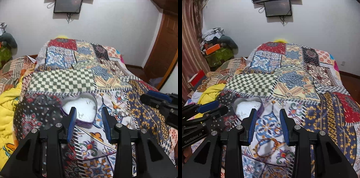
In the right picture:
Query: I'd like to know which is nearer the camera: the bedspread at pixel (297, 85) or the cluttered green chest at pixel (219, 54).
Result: The bedspread
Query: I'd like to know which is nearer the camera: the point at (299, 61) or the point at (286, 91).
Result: The point at (286, 91)
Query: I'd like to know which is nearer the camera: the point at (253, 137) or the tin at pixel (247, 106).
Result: The point at (253, 137)
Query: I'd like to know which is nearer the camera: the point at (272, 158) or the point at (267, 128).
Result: The point at (272, 158)
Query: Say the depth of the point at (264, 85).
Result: 0.320 metres
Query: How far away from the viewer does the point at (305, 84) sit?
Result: 0.344 metres
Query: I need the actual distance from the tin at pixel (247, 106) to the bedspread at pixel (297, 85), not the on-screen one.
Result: 0.208 metres
